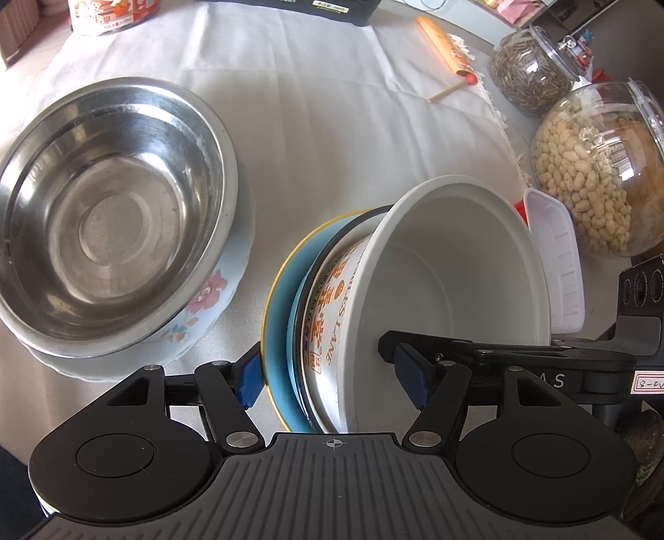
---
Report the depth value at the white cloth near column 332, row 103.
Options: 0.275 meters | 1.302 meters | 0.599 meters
0.275 meters
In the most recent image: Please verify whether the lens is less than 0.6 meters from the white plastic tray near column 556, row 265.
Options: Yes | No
Yes
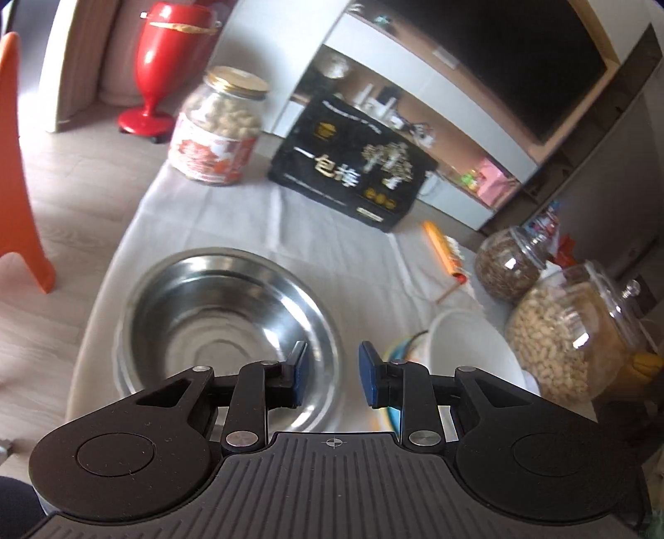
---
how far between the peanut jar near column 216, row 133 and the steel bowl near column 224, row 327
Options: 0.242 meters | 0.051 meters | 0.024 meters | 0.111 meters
0.242 meters
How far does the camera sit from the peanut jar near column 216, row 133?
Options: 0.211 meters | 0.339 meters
0.339 meters
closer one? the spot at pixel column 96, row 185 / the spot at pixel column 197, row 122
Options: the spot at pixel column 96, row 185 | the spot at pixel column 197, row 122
the spot at pixel column 197, row 122
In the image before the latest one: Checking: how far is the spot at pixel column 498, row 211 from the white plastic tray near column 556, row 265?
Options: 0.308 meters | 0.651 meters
0.308 meters
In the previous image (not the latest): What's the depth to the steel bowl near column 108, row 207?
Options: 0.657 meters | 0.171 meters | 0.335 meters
0.171 meters
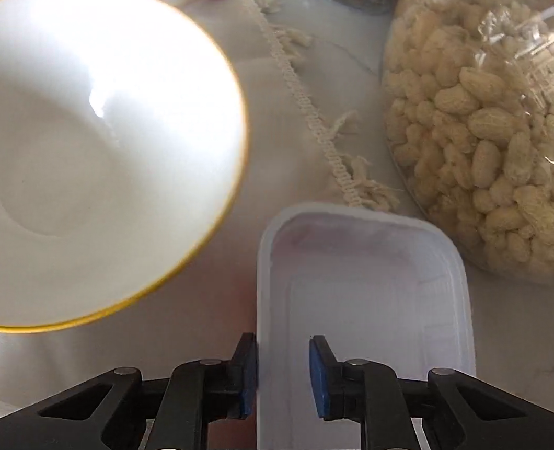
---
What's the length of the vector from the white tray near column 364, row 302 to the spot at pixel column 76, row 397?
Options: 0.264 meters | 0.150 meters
0.150 meters
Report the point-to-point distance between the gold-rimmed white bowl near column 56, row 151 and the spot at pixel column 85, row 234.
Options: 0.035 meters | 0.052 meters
0.052 meters
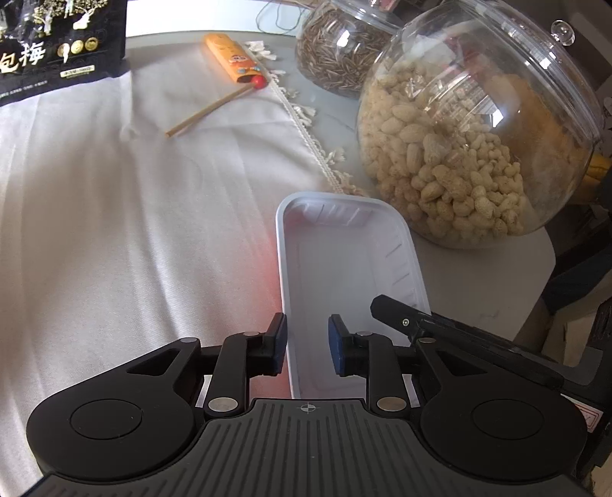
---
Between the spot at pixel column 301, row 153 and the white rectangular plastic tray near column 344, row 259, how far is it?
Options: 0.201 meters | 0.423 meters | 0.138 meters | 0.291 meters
0.138 meters
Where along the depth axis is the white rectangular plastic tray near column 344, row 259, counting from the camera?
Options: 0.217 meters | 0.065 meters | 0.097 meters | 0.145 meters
0.217 meters
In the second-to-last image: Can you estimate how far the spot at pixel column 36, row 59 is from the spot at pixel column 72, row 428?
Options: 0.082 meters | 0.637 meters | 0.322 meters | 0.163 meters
0.163 meters
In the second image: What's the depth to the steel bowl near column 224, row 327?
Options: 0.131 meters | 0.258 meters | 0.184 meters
0.258 meters
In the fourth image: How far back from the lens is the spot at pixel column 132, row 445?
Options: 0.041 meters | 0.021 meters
0.041 meters
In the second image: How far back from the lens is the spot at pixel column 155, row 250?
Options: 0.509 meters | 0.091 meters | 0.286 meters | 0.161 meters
0.286 meters
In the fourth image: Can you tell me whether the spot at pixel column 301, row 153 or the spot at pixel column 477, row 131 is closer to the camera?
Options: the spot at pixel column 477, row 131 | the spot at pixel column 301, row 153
the spot at pixel column 477, row 131
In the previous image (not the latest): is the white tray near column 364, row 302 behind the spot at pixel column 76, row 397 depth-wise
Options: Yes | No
Yes
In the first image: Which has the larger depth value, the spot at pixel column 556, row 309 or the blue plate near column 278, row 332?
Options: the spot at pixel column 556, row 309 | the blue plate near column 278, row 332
the spot at pixel column 556, row 309
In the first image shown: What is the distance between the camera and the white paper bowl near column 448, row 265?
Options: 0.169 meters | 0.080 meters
0.169 meters
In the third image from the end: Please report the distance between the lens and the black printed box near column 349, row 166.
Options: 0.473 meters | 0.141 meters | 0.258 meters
0.473 meters
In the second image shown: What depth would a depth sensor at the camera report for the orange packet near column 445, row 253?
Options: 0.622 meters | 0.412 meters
0.622 meters
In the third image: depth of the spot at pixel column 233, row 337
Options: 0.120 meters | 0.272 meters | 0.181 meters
0.181 meters
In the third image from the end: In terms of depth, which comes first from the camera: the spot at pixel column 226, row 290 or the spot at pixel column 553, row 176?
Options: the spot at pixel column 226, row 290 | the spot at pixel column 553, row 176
the spot at pixel column 226, row 290
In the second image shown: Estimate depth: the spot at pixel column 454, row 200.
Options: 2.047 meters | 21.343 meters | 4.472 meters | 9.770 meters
2.047 meters
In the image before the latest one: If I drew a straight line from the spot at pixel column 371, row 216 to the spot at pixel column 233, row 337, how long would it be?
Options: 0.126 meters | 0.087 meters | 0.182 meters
0.087 meters
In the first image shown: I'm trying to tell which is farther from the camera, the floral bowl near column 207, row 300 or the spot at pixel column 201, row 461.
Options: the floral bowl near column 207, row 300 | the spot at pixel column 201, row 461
the floral bowl near column 207, row 300
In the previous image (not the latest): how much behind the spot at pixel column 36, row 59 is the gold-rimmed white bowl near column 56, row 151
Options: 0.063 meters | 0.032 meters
0.032 meters
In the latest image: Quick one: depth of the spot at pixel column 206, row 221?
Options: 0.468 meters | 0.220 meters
0.220 meters
